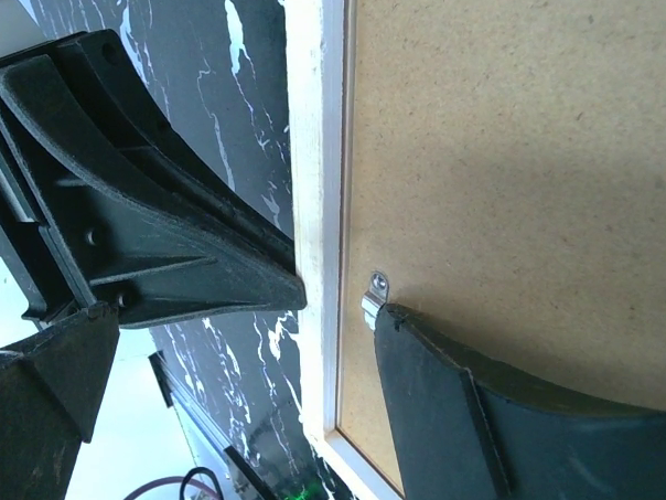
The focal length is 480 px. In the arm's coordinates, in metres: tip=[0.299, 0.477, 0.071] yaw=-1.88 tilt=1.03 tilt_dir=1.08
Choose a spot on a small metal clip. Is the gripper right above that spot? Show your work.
Small metal clip: at (378, 290)
Where the gripper would land: (337, 270)
Gap right in the image ~ 0.018 m
Gap up in the image ~ 0.005 m, ignoring height (the point only appears below the landing spot because of the viewpoint)
Image right, in the arm's axes = (cos(yaw), sin(yaw)) = (cos(-1.88), sin(-1.88)) = (-0.304, -0.953)
Image up, in the arm's axes = (-sin(yaw), cos(yaw)) = (0.953, -0.304)
Move = gap right * image right + gap up * image up = 0.018 * (-0.304, -0.953) + 0.005 * (0.953, -0.304) = (-0.001, -0.019) m
Target = tip + move = (0.299, 0.477) + (-0.001, -0.019) = (0.298, 0.458) m
Distance to move = sqrt((-0.001)**2 + (-0.019)**2) = 0.019 m
Lined up (within 0.02 m)? 0.019 < 0.02, so yes
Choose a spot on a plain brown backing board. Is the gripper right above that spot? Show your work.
Plain brown backing board: at (540, 198)
Where the gripper would land: (337, 270)
Gap right in the image ~ 0.051 m
Gap up in the image ~ 0.058 m
Image right, in the arm's axes = (cos(yaw), sin(yaw)) = (cos(-1.88), sin(-1.88)) = (-0.304, -0.953)
Image up, in the arm's axes = (-sin(yaw), cos(yaw)) = (0.953, -0.304)
Move = gap right * image right + gap up * image up = 0.051 * (-0.304, -0.953) + 0.058 * (0.953, -0.304) = (0.040, -0.066) m
Target = tip + move = (0.299, 0.477) + (0.040, -0.066) = (0.339, 0.411) m
Distance to move = sqrt(0.040**2 + (-0.066)**2) = 0.077 m
Lined up (within 0.02 m)? 0.077 >= 0.02, so no
